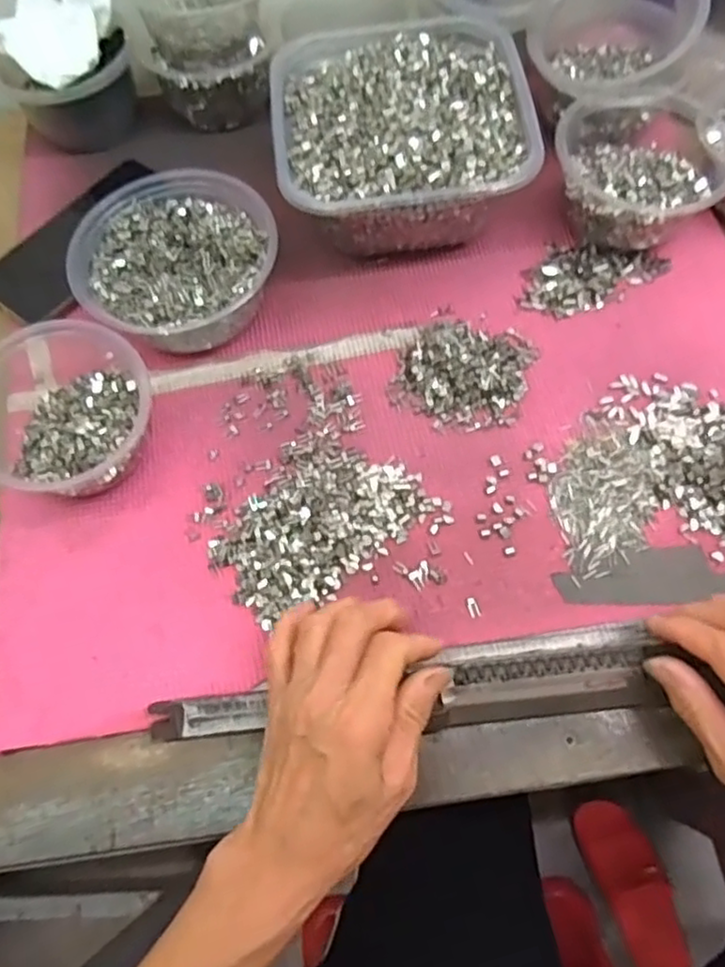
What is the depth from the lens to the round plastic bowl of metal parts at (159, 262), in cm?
47.2
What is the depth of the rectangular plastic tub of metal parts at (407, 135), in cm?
49.4
